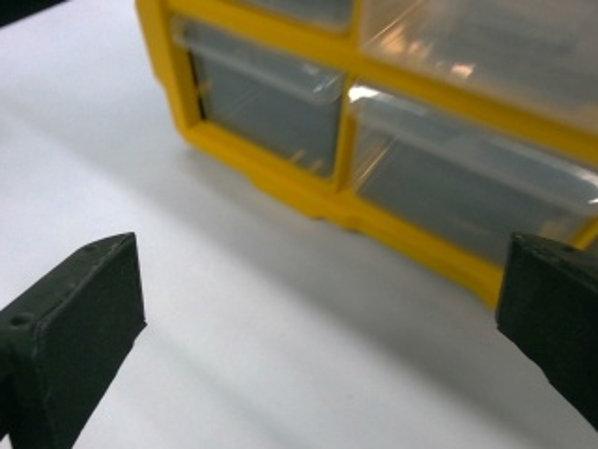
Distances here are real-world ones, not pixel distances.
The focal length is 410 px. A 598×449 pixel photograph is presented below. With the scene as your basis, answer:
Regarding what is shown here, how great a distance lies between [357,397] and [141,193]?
19.6 centimetres

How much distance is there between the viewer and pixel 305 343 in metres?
0.219

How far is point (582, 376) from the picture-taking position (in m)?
0.076

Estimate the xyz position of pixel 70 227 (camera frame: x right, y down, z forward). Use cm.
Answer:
(-15.4, 0.2, 26.6)

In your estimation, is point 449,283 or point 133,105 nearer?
point 449,283

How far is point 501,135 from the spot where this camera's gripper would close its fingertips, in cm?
10.0

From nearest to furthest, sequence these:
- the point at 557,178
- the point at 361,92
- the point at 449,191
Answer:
1. the point at 557,178
2. the point at 361,92
3. the point at 449,191

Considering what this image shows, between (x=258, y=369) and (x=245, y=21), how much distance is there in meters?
0.177

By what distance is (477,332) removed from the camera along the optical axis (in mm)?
223

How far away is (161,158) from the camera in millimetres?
308

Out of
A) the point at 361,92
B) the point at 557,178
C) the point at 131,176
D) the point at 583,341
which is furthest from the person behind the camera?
the point at 131,176

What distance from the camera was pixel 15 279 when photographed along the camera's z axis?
24.0 cm

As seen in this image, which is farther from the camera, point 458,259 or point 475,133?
point 458,259

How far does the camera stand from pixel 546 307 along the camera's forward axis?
8.4 cm

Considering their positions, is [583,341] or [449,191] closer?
[583,341]

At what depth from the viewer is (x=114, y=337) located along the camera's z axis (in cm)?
8.1

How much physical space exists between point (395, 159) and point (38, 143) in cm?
28.3

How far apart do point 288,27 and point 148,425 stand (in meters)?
0.201

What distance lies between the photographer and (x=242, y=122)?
272 mm

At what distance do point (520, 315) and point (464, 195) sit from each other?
125 millimetres

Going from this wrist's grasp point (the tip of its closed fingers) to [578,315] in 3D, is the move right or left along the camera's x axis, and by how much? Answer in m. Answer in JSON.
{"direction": "right", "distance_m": 0.047}

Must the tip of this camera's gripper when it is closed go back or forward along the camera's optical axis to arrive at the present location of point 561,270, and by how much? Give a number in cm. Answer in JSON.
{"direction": "back", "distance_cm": 3.3}

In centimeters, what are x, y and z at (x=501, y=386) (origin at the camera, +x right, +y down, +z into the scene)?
(10.1, 8.1, 20.6)

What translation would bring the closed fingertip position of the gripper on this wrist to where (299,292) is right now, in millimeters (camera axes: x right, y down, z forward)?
(-4, 33, 125)

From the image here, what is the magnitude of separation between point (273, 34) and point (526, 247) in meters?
0.158

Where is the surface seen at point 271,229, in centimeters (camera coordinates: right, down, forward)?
(-1.8, 0.3, 26.6)

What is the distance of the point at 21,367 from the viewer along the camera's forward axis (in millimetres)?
59
